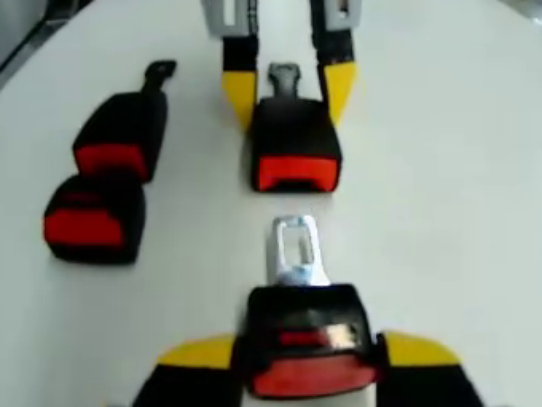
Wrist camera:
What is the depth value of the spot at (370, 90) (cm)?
27.9cm
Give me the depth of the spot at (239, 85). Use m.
0.195m
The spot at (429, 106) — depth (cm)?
27.5cm
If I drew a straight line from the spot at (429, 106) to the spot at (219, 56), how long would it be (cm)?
20.5cm
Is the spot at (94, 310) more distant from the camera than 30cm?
no
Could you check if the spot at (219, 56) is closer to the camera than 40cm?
yes
